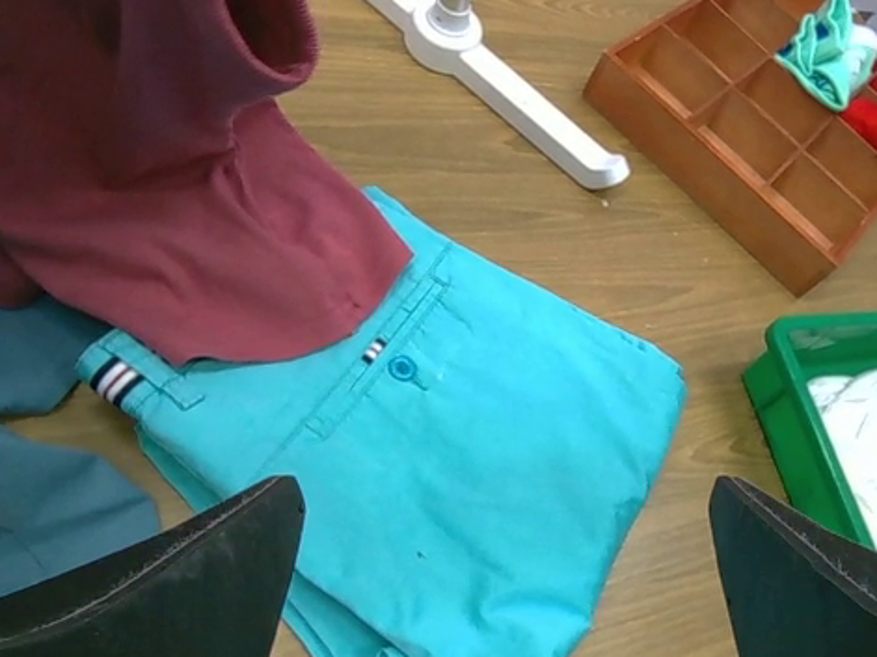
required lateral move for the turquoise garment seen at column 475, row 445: Left
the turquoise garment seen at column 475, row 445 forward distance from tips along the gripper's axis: 0.176 m
